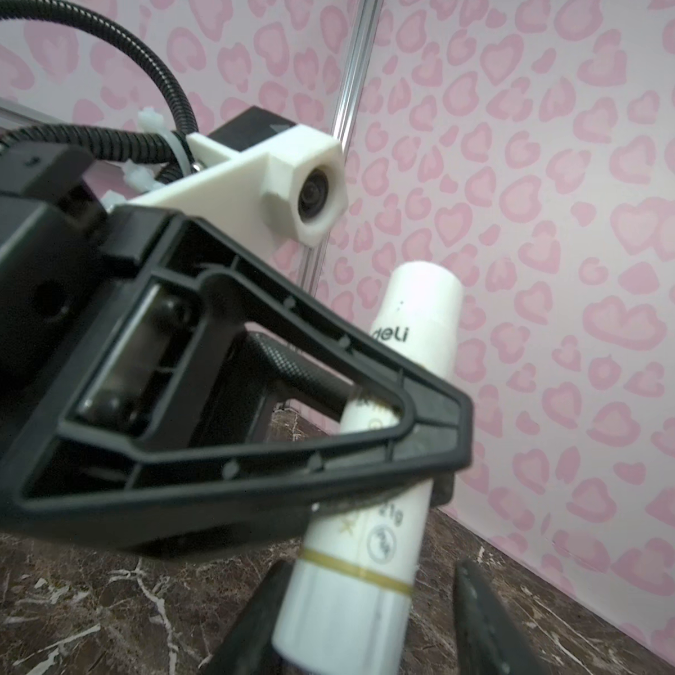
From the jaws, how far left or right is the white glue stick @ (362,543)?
left: 0.001 metres

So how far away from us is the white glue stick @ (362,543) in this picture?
0.073 metres

